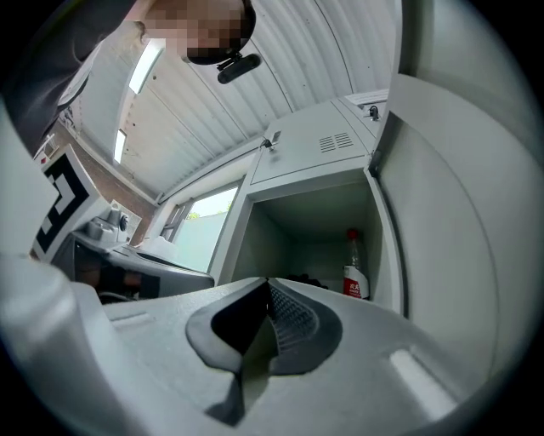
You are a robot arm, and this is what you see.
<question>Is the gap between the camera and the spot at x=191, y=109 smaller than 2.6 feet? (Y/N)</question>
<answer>N</answer>
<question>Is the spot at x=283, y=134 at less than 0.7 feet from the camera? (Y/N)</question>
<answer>N</answer>
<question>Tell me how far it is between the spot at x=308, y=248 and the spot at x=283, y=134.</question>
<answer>1.4 feet</answer>
